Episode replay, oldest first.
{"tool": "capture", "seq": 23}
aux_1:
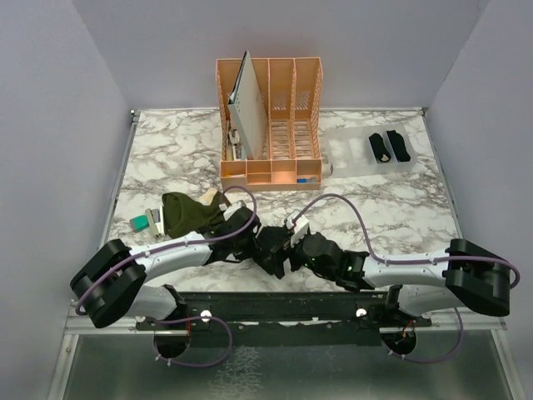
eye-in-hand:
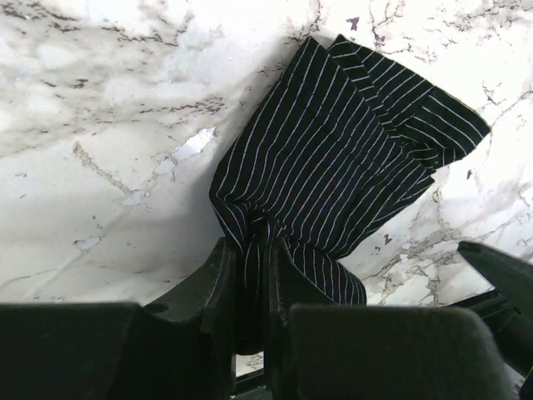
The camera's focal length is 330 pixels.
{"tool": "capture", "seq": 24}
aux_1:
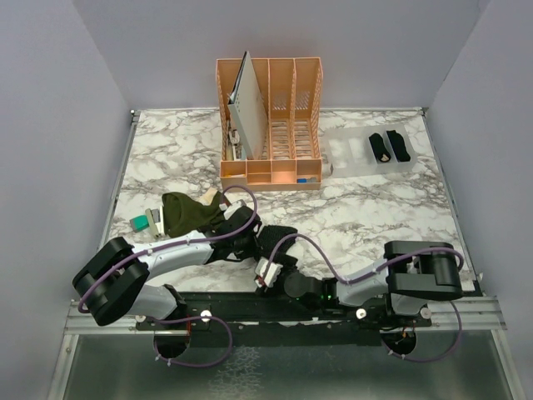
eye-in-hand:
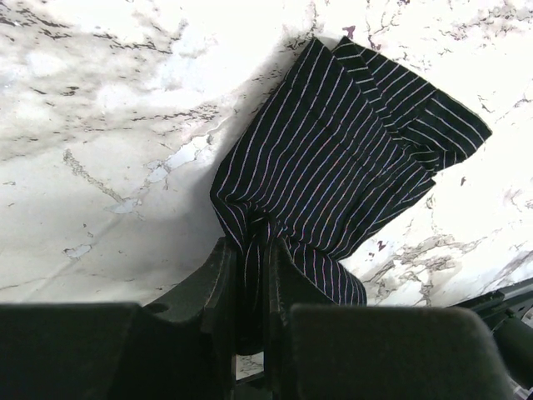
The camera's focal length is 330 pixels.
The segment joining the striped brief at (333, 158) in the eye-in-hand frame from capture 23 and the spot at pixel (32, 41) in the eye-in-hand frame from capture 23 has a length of 118 mm.
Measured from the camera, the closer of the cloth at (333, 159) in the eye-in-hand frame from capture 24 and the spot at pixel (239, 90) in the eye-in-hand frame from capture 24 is the spot at pixel (239, 90) in the eye-in-hand frame from capture 24.
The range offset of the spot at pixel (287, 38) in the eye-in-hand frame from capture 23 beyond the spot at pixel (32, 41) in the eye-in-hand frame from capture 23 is 34 mm.
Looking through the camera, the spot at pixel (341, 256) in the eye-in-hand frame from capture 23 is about 179 mm away.
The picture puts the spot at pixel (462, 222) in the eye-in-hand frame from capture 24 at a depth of 261 mm.
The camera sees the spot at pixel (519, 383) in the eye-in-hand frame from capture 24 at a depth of 357 mm.
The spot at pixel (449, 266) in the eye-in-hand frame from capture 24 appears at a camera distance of 286 mm.
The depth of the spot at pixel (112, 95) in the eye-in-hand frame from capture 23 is 109 mm.
